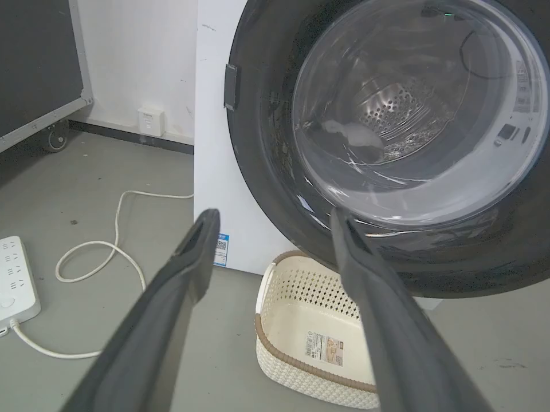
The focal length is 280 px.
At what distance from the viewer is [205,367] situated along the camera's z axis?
545 millimetres

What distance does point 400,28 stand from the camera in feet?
1.221

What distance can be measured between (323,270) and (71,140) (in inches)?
44.15

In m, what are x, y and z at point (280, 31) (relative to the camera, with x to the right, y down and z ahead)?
(0.006, -0.231, 0.362)

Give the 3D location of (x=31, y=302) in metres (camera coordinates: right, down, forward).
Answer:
(-0.494, 0.197, 0.557)

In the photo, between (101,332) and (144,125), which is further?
(144,125)

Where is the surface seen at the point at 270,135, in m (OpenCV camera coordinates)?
(-0.009, -0.112, 0.446)

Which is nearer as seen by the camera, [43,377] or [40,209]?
[43,377]

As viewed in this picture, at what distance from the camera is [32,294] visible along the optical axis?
572mm

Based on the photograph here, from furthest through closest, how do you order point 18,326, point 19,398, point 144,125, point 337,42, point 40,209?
point 144,125 → point 40,209 → point 18,326 → point 19,398 → point 337,42

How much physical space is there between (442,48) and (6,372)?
2.923 feet

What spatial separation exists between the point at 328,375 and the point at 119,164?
977mm

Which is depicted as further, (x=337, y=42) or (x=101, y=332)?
(x=101, y=332)

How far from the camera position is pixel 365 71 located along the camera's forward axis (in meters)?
0.422

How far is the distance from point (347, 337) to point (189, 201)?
24.05 inches

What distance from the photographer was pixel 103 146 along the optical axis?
110.9 centimetres

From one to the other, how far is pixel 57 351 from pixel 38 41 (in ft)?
2.756

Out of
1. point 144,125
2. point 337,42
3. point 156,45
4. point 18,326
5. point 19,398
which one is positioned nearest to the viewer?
point 337,42

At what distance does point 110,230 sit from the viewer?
2.535 ft

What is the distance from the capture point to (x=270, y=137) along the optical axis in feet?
1.466

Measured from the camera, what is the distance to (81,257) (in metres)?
0.691

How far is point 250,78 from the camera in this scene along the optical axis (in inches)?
15.46

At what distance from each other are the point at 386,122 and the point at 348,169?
0.330 feet
